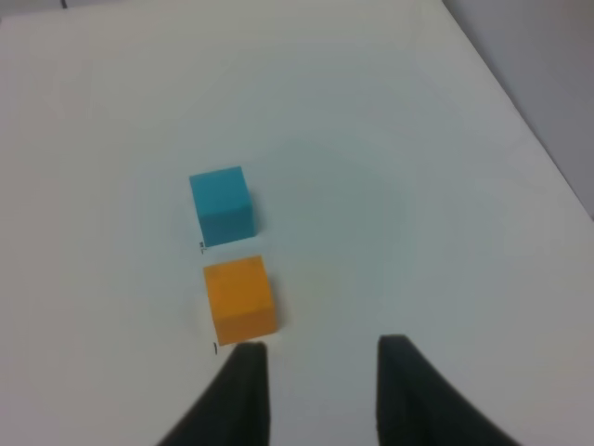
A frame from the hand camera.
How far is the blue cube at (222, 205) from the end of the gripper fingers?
It's 305 millimeters.
